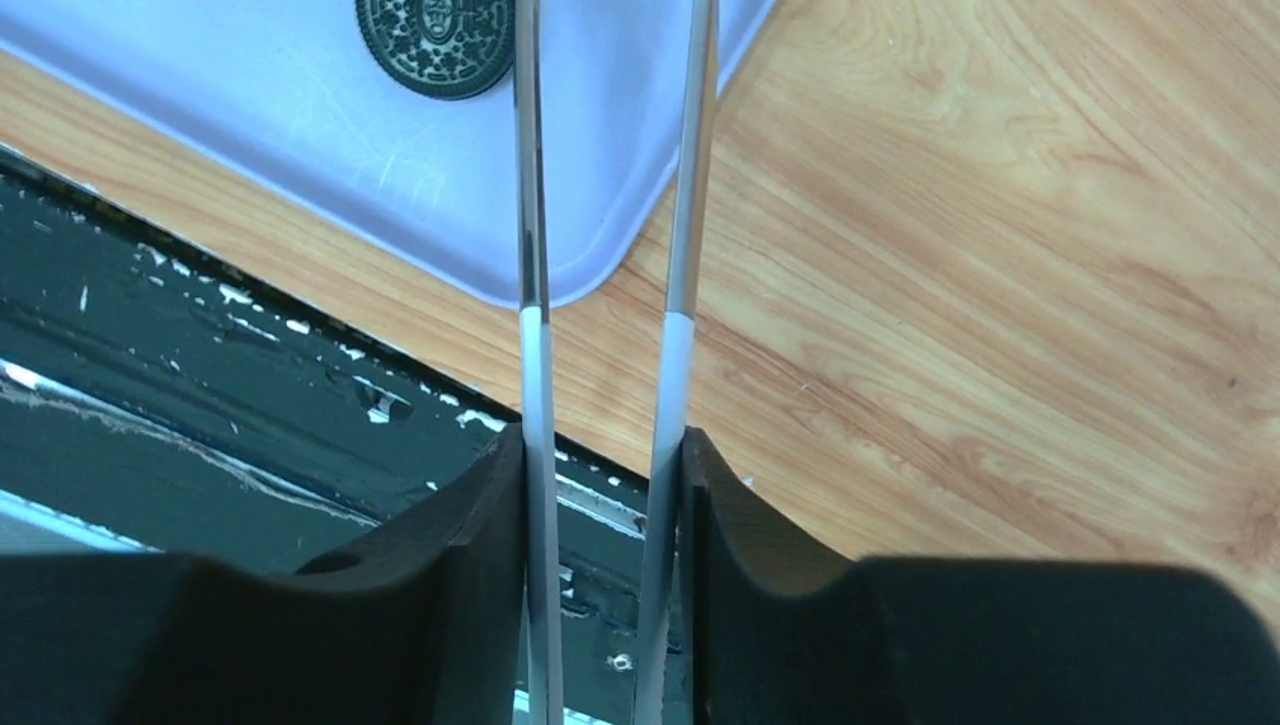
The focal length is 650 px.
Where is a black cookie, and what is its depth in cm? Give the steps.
Pixel: (441, 41)
Edge pixels: (369, 49), (512, 49)
Size in the image = 512 − 369 = 143 px
Physical size ≈ 4.1 cm
Distance from the camera = focal length × physical size ÷ size in the image = 650 × 4.1 ÷ 143 = 18.6 cm
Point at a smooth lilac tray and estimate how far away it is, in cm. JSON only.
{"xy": [251, 76], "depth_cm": 19.5}
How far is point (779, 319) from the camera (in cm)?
23.4
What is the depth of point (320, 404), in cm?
24.0
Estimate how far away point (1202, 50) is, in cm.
20.6
